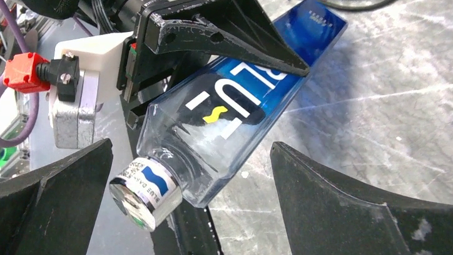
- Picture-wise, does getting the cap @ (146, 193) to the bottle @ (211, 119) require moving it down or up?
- up
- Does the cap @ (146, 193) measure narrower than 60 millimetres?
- yep
